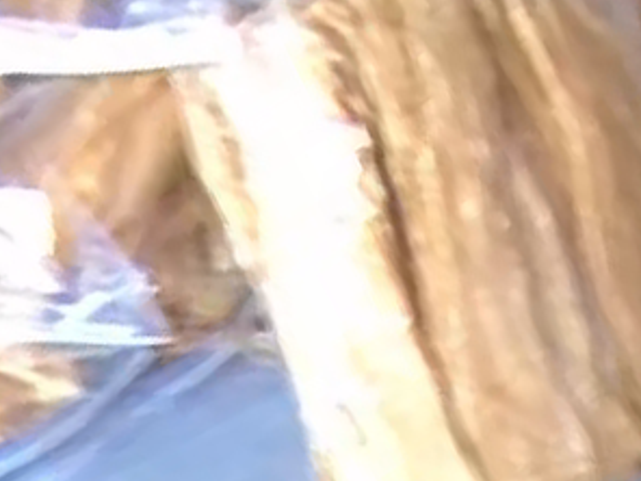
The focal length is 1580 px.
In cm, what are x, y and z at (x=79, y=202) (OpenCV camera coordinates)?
(-15.3, -2.4, 102.5)

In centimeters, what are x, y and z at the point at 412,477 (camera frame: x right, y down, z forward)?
(5.8, 15.1, 100.2)

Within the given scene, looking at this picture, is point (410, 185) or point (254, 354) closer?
point (410, 185)

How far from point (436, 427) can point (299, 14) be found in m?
0.272

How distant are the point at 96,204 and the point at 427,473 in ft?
0.899

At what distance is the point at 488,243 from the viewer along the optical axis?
1.006 m

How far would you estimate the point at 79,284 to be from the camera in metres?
1.021

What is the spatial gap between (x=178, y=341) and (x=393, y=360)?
209mm

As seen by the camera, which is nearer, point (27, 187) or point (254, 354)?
point (27, 187)

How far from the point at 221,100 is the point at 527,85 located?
195 mm

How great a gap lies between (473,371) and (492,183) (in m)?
0.121

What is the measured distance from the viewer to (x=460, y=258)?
1.000 m

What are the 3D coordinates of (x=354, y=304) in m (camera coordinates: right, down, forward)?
(0.021, 0.040, 0.996)

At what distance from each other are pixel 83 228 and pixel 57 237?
0.088ft

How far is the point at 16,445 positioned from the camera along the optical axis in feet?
3.447

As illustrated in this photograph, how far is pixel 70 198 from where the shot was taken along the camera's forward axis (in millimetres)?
1020

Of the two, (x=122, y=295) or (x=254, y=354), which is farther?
(x=254, y=354)

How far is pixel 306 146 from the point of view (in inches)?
39.59

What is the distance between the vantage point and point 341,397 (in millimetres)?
994

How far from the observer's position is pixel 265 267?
40.15 inches

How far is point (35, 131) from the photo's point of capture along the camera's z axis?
3.350 ft
